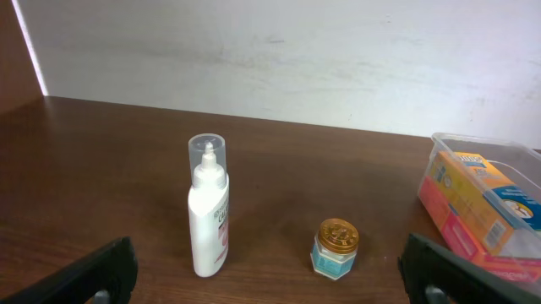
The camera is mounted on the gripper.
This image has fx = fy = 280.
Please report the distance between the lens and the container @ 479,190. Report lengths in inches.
11.8
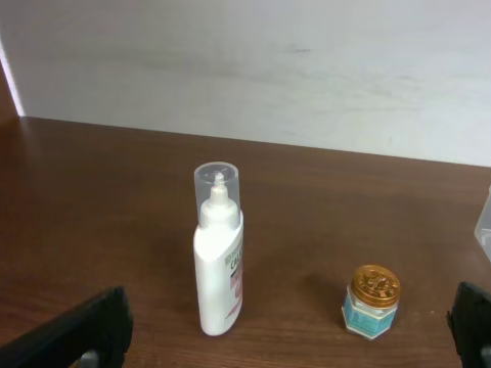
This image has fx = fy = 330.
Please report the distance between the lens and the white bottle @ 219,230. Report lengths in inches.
8.9
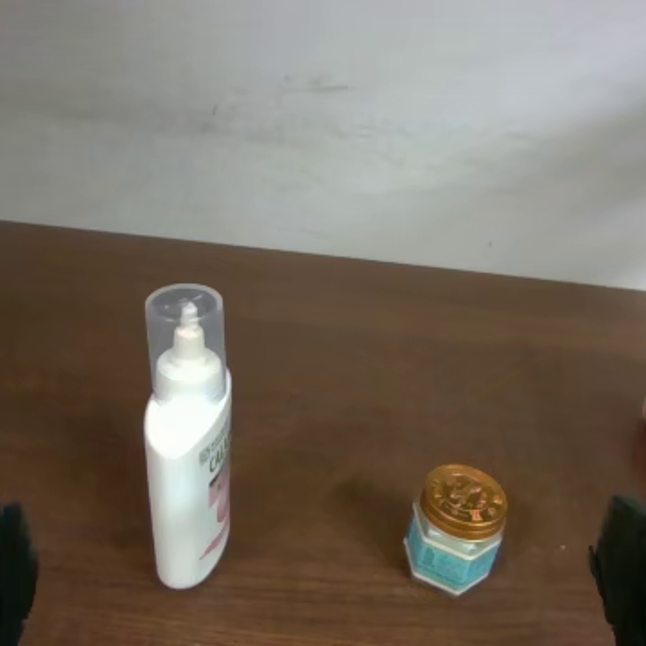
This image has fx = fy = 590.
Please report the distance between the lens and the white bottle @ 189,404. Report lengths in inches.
8.9
